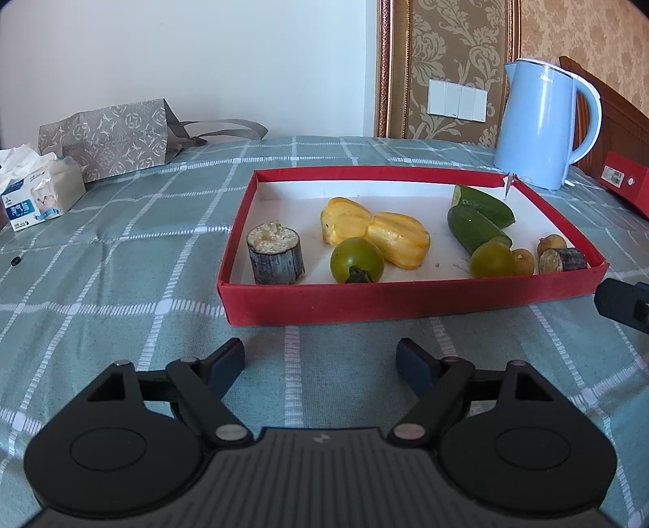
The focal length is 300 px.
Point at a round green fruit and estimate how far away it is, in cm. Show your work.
Location: (357, 260)
Opposite edges: (329, 261), (384, 260)
Apparent span = √((384 - 329)² + (261 - 260)²) = 55 px
True span ≈ 3.5 cm
Distance from the camera = focal length × true span / apparent span = 300 × 3.5 / 55 = 19.1 cm
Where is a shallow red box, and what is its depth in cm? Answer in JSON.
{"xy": [405, 303], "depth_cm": 17.0}
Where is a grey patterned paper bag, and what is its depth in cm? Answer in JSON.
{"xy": [109, 137], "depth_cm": 38.9}
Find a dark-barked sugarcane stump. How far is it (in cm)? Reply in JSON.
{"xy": [276, 255], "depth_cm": 18.6}
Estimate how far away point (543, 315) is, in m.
0.181
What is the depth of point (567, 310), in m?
0.183
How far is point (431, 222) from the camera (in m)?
0.278
